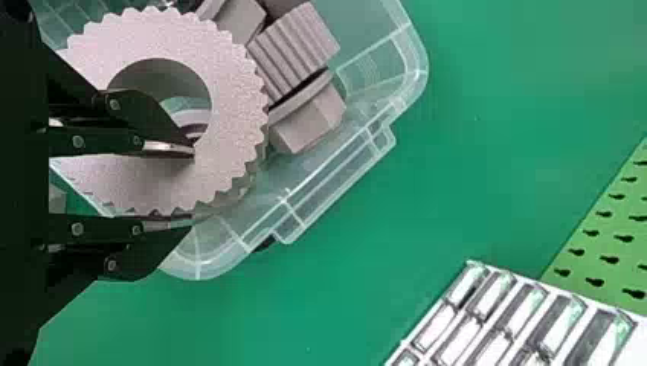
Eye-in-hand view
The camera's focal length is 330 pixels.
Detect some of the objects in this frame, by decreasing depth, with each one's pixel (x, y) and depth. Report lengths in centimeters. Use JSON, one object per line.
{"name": "green perforated board", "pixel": [605, 260], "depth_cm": 54.5}
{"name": "clear plastic bin", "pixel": [380, 67], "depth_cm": 33.0}
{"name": "gray plastic bolt", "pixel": [298, 124], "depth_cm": 30.5}
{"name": "small gray ridged gear", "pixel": [299, 43], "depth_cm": 27.8}

